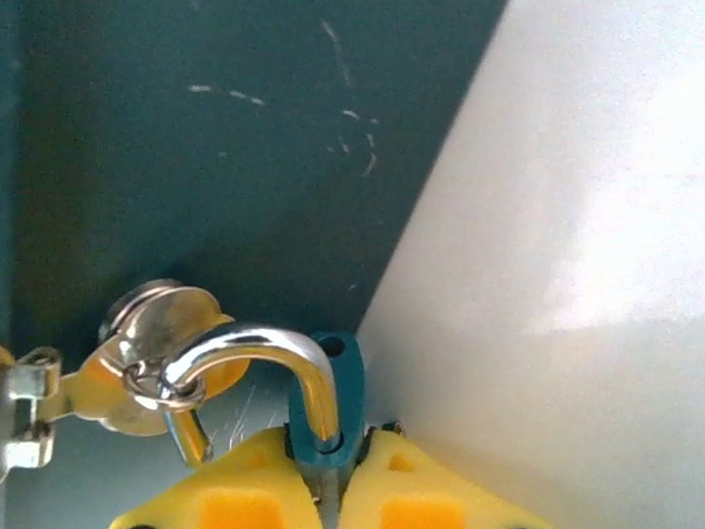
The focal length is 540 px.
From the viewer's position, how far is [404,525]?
72 mm

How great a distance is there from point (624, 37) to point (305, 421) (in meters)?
0.07

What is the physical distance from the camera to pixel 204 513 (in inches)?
2.64

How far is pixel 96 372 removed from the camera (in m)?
0.07

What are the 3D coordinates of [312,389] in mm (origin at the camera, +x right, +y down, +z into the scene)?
(-6, 18, 76)

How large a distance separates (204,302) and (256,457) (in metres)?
0.03

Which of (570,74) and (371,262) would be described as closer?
(570,74)

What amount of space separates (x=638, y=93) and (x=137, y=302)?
0.225ft

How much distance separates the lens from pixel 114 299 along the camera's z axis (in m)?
0.07

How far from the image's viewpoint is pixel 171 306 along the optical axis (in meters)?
0.07

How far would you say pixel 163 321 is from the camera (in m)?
0.07

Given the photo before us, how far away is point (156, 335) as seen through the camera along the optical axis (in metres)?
0.07

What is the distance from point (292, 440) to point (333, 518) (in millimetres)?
13

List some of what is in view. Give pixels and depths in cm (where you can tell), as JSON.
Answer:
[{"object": "painted tin", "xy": [233, 111]}, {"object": "silver shackle", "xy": [249, 344], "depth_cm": 7.0}, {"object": "padlock", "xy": [342, 372]}]

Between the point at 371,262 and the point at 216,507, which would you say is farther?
the point at 371,262

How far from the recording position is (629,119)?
2.64 inches

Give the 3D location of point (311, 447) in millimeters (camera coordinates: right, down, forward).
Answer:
(-6, 28, 82)
